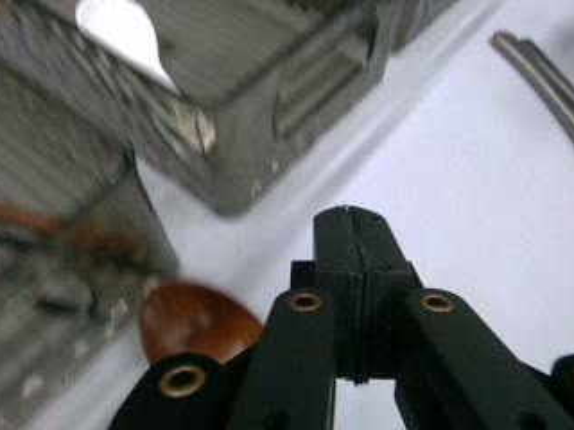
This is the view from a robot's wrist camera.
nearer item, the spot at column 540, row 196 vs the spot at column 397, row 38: the spot at column 540, row 196
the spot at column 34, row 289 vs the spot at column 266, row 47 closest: the spot at column 34, row 289
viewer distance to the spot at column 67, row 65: 188 mm
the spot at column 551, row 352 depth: 164 mm
